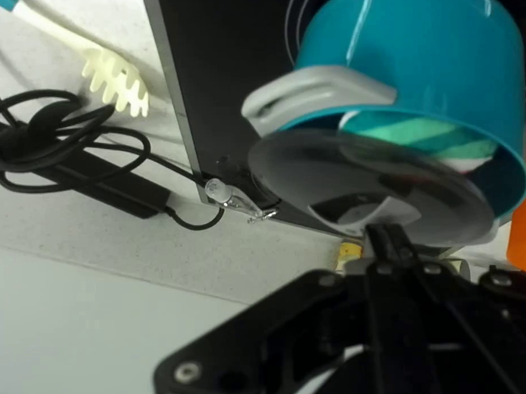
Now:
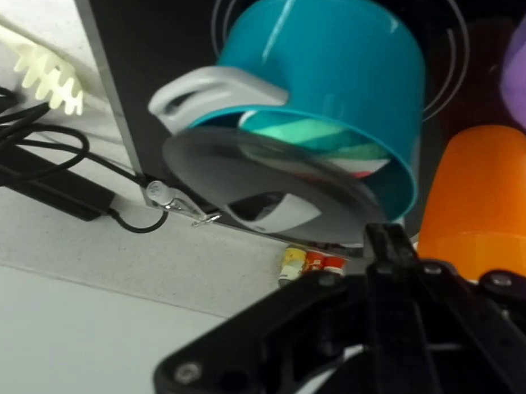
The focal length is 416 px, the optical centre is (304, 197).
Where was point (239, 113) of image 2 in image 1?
[339, 114]
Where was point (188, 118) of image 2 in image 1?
[281, 121]
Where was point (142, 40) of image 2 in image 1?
[210, 38]
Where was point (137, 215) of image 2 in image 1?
[192, 212]
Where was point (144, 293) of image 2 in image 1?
[202, 289]
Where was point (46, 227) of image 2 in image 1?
[106, 225]
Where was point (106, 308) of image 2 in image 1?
[165, 303]
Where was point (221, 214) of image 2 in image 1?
[277, 211]
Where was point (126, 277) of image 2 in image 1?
[183, 273]
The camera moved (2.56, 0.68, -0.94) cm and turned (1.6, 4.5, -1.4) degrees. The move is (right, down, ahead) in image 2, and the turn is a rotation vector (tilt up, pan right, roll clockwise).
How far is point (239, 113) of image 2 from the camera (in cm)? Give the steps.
In image 1: (339, 114)
Lens distortion: small
Without the rotation = (339, 114) rotated by (-1.6, -4.5, 1.4) degrees = (308, 127)
Shift in x = 308 − 239 = 69 px
Pixels from centre = 308 − 304 = 4 px
Depth = (focal length × move right − pixels from centre × move ahead) ÷ shift = (416 × 2.56 − 4 × (-0.94)) ÷ 69 = (1064.96 − (-3.76)) ÷ 69 = 1068.72 ÷ 69 = 15.5 cm
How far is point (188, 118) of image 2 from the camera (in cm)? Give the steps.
In image 1: (281, 121)
Lens distortion: small
Without the rotation = (281, 121) rotated by (-1.6, -4.5, 1.4) degrees = (250, 132)
Shift in x = 250 − 188 = 62 px
Pixels from centre = 250 − 304 = -54 px
Depth = (focal length × move right − pixels from centre × move ahead) ÷ shift = (416 × 2.56 − (-54) × (-0.94)) ÷ 62 = (1064.96 − 50.76) ÷ 62 = 1014.2 ÷ 62 = 16.4 cm
